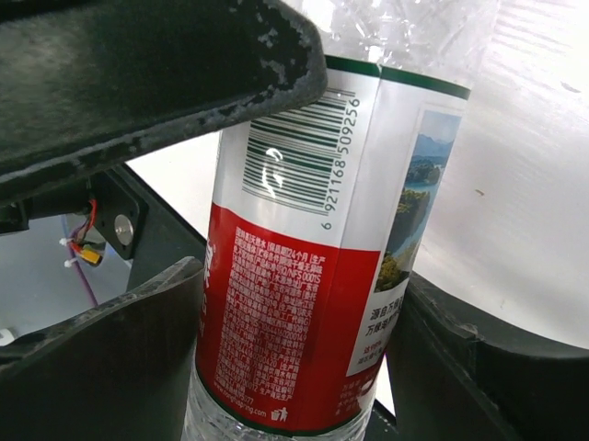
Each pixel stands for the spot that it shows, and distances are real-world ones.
Quick check: how far is the spot at 539,194 from the spot at 368,310? No need to be exact. Use a full sentence.
The vector from the spot at 539,194 to the spot at 368,310 has a length of 5 inches.
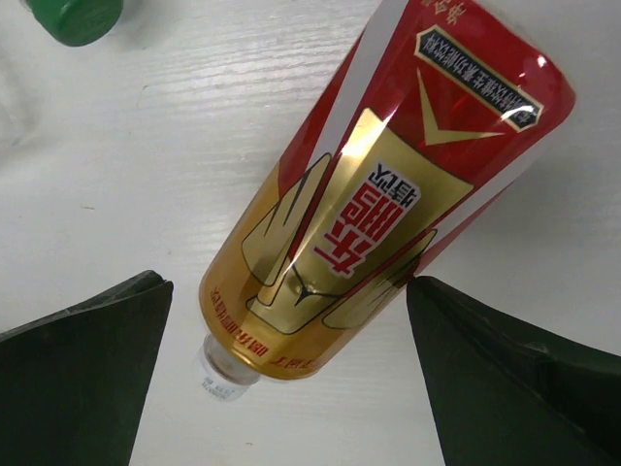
Quick check: how far is the spot at 311,318 from the spot at 187,252? No need to be exact. Use a full sentence.
The vector from the spot at 311,318 to the spot at 187,252 has a length of 4 inches.
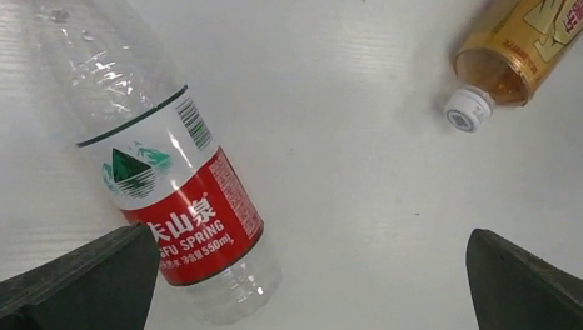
Quick check: how far is the spot at 187,114 from the spot at 357,73? No need to be exact. Use a full sentence.
The vector from the spot at 187,114 to the spot at 357,73 has a length of 6 inches.
